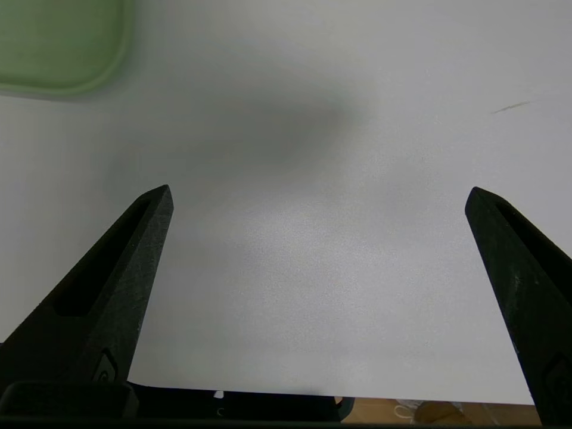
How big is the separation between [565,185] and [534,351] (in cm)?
18.0

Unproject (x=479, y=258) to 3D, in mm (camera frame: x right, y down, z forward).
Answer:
(115, 26, 229)

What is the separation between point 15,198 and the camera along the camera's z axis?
0.666 feet

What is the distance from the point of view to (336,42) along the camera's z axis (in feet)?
0.641

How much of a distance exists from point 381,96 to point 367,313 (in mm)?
125

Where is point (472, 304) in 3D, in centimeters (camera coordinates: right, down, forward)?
(11.5, 5.5, 23.6)

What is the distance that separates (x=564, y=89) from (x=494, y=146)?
47 mm

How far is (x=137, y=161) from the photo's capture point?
0.203m

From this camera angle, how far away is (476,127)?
0.210 meters

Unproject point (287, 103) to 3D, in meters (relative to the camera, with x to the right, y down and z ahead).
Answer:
(0.001, -0.058, 0.201)

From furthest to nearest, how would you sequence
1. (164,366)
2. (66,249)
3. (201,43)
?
(164,366) → (66,249) → (201,43)

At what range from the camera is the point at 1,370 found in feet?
0.202

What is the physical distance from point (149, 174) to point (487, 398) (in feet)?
0.841

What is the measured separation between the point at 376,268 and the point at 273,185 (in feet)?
0.255

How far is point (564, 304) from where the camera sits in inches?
3.01

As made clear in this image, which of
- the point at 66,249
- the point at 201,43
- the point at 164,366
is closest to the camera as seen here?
the point at 201,43

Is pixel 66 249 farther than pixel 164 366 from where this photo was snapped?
No

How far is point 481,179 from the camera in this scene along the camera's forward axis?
21.8 centimetres

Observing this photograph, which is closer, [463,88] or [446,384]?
[463,88]

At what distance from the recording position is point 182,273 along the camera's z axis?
8.65 inches

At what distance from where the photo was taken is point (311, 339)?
235 mm

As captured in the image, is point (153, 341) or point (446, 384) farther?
point (446, 384)

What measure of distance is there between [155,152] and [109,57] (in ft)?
0.163
